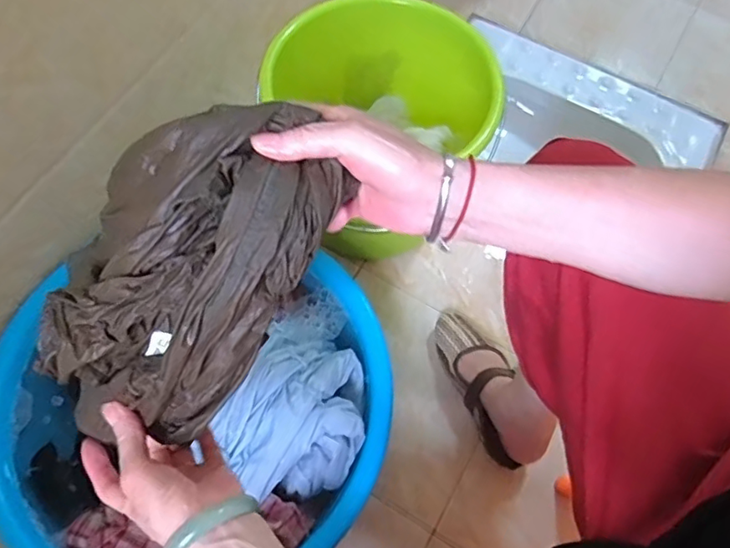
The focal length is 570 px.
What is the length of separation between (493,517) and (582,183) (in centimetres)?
61.8

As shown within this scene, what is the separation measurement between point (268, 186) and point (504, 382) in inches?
22.59

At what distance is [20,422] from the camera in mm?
700

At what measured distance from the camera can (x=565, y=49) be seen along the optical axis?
1.199 m

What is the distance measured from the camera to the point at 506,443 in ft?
2.618

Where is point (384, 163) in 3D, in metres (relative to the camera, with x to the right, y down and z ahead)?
(0.012, -0.067, 0.344)

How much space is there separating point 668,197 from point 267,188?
24.2 centimetres

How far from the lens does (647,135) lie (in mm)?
1125

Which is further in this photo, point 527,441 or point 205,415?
point 527,441

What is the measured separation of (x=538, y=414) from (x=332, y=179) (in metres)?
0.522

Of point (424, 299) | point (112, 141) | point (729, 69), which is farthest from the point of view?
point (729, 69)

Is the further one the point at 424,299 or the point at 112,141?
the point at 424,299

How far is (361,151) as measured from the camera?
1.125 feet

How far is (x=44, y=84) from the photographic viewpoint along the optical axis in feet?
2.070

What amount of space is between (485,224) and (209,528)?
0.257 meters

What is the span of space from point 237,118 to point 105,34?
449 mm

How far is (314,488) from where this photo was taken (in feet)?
2.212

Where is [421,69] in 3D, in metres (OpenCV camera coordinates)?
(0.085, -0.311, 0.865)

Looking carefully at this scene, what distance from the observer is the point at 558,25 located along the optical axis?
3.914ft

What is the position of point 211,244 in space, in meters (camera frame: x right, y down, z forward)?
(-0.093, -0.018, 0.342)

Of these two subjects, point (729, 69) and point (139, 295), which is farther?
point (729, 69)

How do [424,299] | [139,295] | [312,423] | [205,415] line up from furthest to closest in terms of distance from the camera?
[424,299]
[312,423]
[205,415]
[139,295]

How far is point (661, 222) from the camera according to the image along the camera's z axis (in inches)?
13.38
